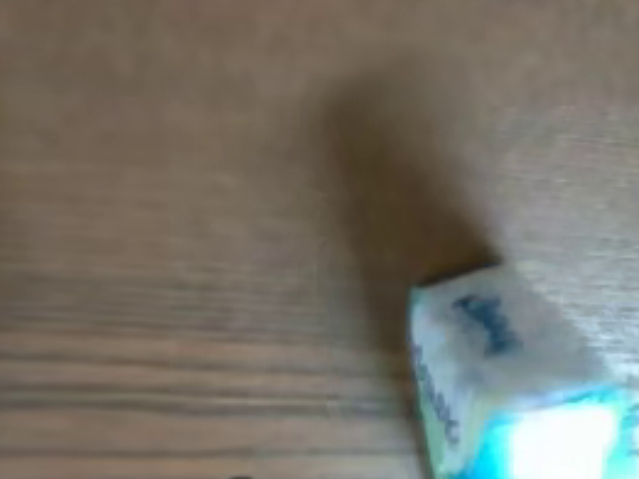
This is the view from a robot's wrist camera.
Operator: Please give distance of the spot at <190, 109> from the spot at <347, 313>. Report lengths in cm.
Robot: 5 cm
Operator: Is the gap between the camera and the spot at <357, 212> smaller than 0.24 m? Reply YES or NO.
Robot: YES
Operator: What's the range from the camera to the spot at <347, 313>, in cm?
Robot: 17 cm
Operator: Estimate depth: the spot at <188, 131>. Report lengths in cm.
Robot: 16 cm
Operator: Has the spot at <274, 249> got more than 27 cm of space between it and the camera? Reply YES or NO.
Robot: NO
